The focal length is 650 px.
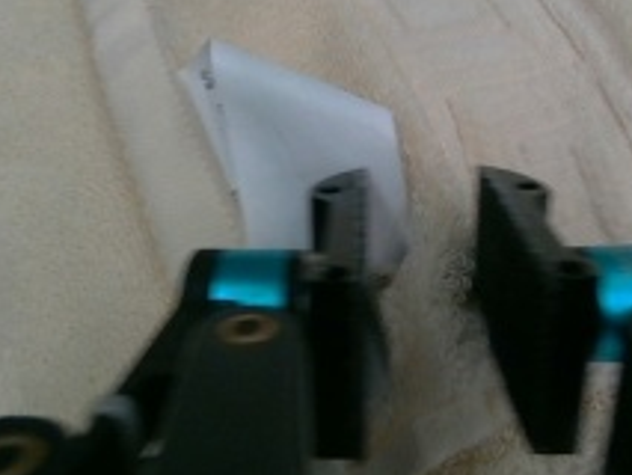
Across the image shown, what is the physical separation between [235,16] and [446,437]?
0.352 ft

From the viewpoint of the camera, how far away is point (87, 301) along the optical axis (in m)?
0.119

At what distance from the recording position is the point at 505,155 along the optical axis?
0.421 ft

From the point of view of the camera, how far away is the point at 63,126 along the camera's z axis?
5.74 inches

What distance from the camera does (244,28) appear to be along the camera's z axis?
0.493 ft

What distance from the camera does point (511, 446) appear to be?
9.4 centimetres

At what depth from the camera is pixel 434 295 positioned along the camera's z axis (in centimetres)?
9.9

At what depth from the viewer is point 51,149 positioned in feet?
0.470

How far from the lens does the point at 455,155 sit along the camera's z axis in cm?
11.7

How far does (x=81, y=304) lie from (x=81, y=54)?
0.064 m

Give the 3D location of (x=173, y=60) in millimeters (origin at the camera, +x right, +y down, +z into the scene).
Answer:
(-33, -41, 149)

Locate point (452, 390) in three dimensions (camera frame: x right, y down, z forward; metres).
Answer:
(0.020, 0.022, 0.092)

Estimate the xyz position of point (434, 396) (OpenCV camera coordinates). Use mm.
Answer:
(17, 23, 92)

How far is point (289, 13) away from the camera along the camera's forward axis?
5.92 inches
